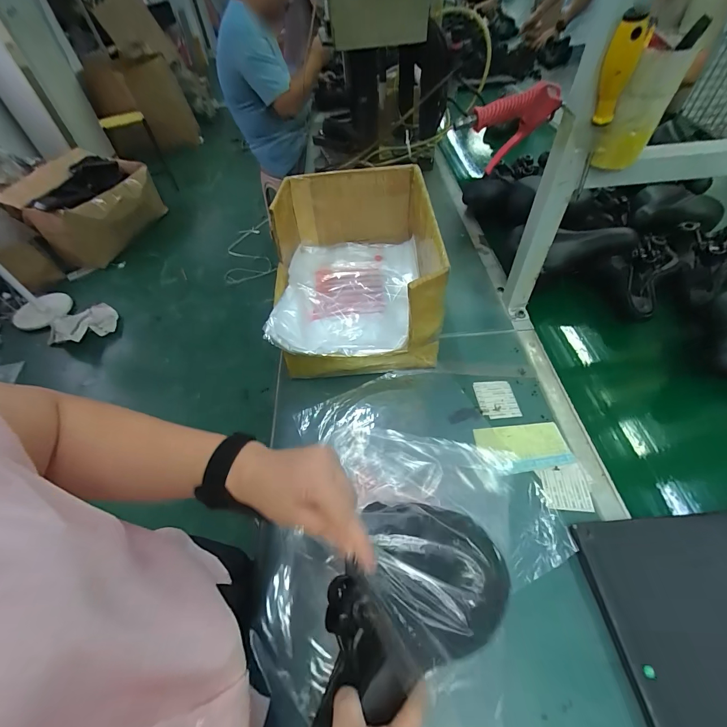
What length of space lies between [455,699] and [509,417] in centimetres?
38.7

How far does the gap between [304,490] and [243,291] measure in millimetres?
1808

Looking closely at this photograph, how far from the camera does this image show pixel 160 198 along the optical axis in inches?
92.12

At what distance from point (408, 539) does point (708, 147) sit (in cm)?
71.7

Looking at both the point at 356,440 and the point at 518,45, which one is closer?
the point at 356,440

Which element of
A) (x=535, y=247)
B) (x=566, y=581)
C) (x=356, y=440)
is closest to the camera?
(x=566, y=581)

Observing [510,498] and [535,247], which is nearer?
[510,498]

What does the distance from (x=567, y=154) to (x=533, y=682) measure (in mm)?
705

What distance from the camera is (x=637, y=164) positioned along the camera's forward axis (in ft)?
1.706

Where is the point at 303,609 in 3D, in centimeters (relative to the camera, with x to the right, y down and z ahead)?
(-7.8, 31.8, 44.0)

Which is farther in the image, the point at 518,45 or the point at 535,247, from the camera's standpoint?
the point at 518,45

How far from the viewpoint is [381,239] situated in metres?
0.903

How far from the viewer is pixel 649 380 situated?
0.898 m

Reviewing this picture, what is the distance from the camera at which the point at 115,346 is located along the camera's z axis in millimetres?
1761

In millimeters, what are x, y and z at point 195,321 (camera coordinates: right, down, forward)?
(-843, -208, 1702)

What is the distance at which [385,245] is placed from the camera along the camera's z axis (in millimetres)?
862

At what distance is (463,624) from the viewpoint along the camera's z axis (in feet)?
0.892

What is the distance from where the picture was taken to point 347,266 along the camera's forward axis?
0.844 metres

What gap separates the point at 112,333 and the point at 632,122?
2.114m

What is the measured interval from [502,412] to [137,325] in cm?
186.7

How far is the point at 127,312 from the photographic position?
184.0 cm

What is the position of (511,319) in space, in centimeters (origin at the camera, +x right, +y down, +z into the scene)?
(32.7, -9.8, 74.8)

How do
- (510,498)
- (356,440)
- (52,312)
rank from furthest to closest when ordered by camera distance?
(52,312), (356,440), (510,498)
